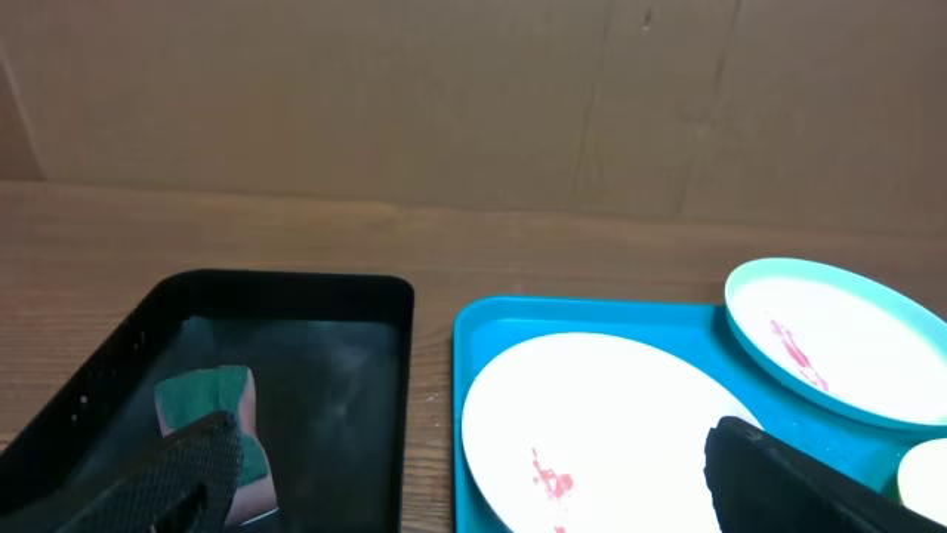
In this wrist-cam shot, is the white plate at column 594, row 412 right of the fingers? Yes
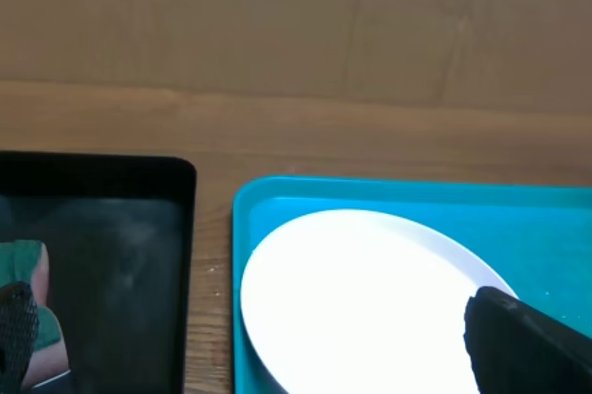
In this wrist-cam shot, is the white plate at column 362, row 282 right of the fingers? Yes
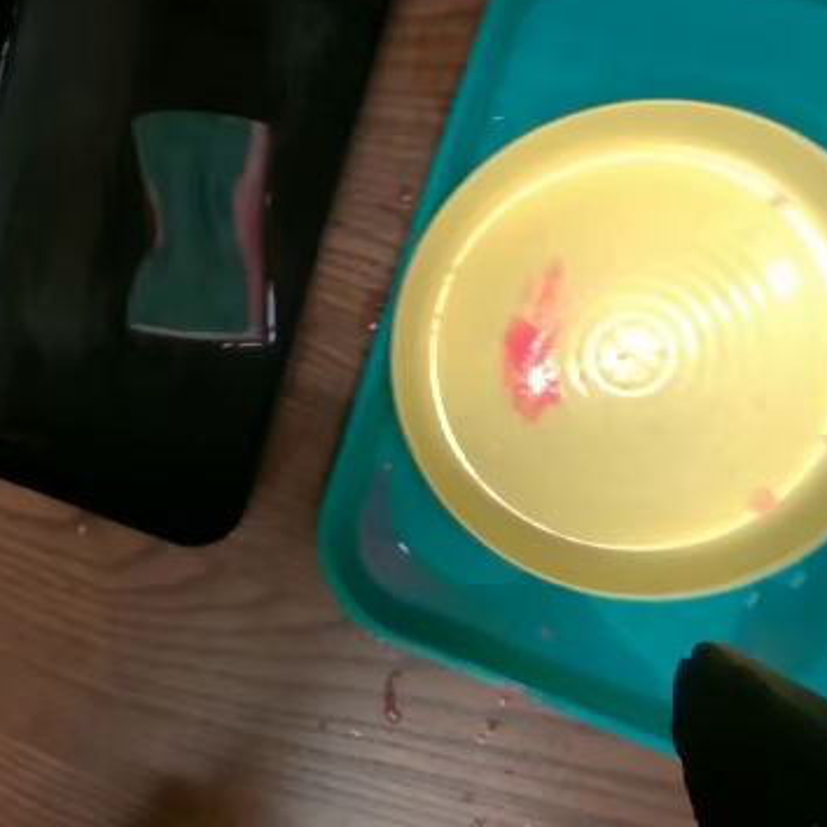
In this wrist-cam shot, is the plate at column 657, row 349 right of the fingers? Yes
